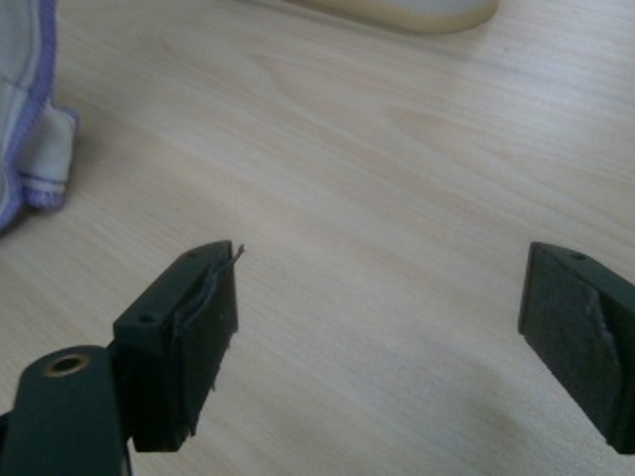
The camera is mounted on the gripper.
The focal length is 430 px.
Distance (the point at [542, 443], the point at [393, 320]) (m) = 0.053
distance from camera to the point at [177, 195] (m) = 0.183
the point at [542, 443] depth (from camera) (m) = 0.112
measured depth of the point at [354, 76] (m) = 0.210
closer to camera (the point at [608, 399] vs the point at [481, 116]) = point at [608, 399]
camera-to-point at [393, 320] distance (m) = 0.138
